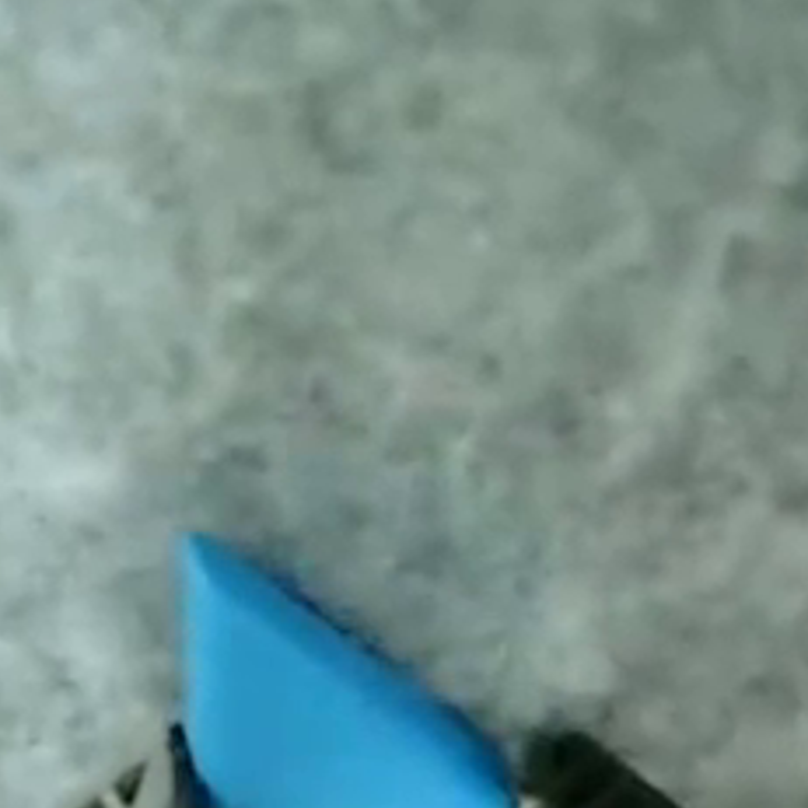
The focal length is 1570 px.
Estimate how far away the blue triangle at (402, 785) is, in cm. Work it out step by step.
Actual size ≈ 2.1 cm
Edges: (211, 795), (508, 780)
Size in pixels = √((508 − 211)² + (795 − 780)²) = 297 px
Depth = focal length × actual size / size in pixels = 1570 × 2.1 / 297 = 11.1 cm
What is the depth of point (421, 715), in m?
0.11
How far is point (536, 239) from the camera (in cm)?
9.4
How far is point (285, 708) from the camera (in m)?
0.11
